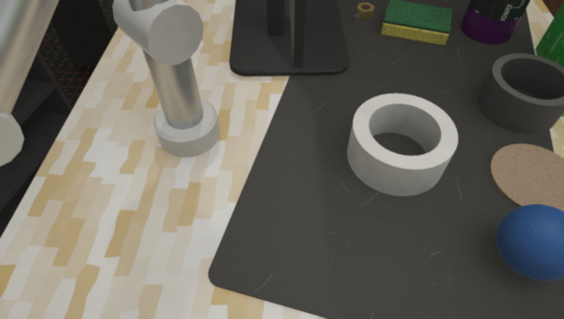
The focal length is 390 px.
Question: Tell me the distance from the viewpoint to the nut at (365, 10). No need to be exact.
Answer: About 62 cm.

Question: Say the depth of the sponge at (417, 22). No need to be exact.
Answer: About 58 cm.

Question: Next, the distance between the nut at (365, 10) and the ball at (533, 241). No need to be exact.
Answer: About 43 cm.

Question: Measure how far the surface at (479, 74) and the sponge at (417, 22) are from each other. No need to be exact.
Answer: About 12 cm.

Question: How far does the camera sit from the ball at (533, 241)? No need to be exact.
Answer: About 32 cm.

